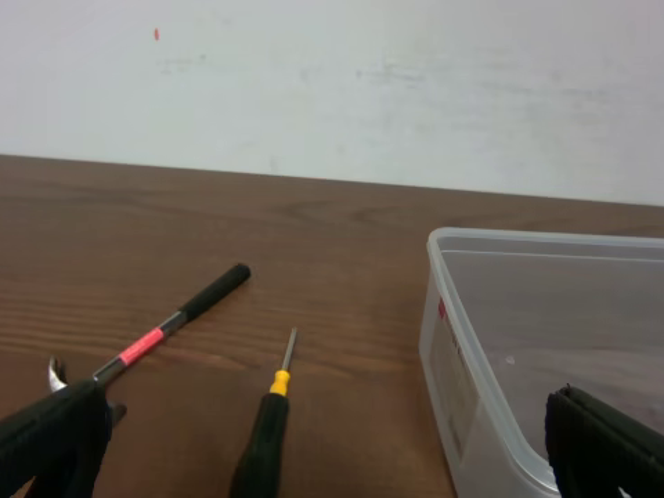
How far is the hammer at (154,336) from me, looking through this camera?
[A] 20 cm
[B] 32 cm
[B] 32 cm
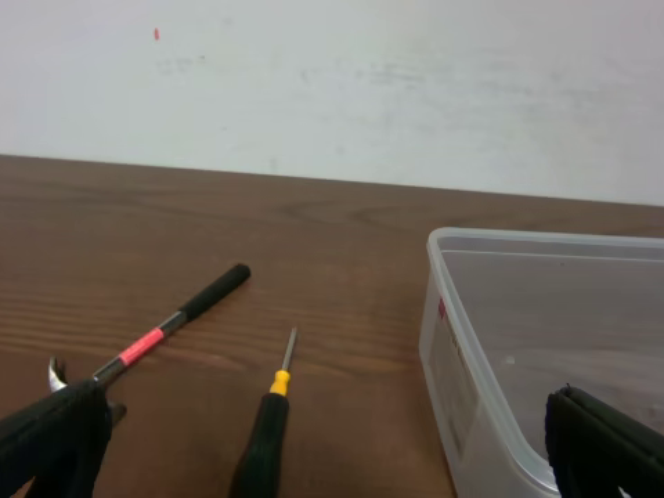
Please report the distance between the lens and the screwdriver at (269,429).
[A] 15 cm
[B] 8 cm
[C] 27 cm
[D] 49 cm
[C] 27 cm
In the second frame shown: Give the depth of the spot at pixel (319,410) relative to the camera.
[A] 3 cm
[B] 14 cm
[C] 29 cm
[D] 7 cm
[C] 29 cm
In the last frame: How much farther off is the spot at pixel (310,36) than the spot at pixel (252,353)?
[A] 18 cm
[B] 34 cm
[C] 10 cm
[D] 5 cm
[A] 18 cm
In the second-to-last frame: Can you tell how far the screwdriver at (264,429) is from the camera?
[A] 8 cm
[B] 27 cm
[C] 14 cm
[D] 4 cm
[B] 27 cm
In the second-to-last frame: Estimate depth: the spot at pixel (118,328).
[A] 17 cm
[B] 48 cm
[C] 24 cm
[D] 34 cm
[D] 34 cm
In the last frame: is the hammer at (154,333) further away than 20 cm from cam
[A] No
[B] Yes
[B] Yes
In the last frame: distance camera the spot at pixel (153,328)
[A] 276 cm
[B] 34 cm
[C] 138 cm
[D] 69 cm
[B] 34 cm
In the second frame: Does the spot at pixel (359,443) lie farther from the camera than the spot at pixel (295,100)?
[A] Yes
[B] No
[B] No
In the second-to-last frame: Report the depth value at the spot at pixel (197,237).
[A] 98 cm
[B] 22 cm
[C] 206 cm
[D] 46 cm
[D] 46 cm
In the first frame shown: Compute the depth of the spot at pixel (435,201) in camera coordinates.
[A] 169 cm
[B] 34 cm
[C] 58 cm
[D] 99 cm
[C] 58 cm
